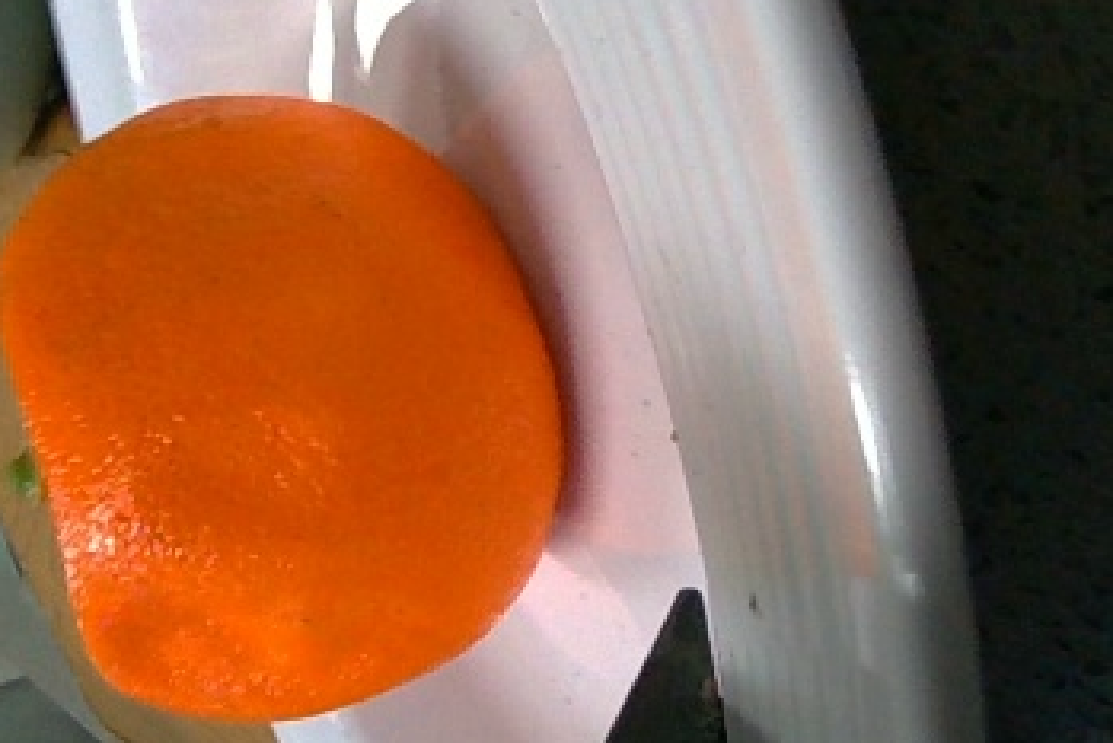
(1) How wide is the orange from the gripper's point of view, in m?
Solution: 0.054
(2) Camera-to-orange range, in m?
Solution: 0.128
